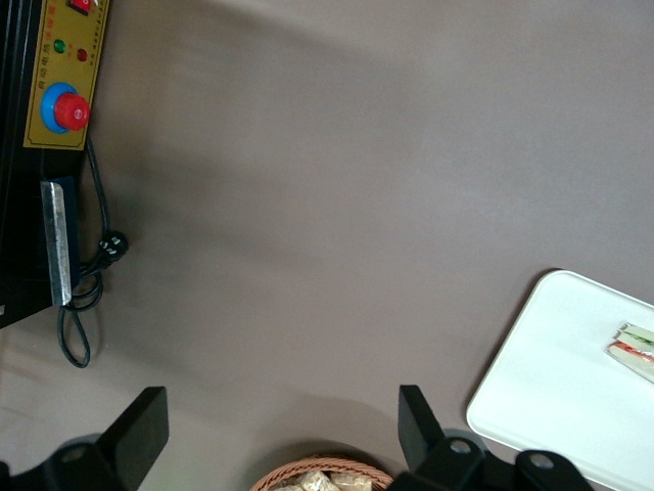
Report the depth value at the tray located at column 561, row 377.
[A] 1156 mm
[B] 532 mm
[B]
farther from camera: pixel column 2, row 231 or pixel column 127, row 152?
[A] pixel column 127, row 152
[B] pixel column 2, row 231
[A]
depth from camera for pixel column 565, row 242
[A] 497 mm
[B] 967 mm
[A]
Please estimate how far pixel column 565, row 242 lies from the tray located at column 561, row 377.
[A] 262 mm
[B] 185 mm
[B]
